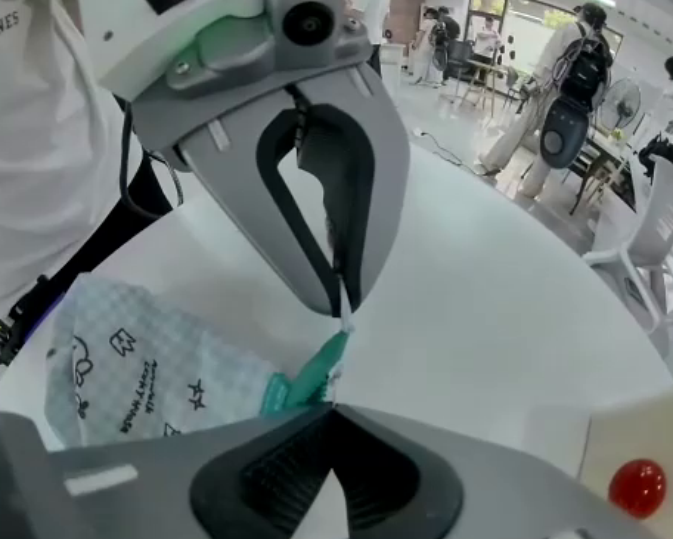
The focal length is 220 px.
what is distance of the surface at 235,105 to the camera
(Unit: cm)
8.6
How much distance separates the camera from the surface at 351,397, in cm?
10.9
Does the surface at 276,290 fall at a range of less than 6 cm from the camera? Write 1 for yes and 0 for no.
0
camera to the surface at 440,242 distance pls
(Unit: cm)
17.3
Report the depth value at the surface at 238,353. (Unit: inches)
4.5
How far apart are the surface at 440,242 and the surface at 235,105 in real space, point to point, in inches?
6.5
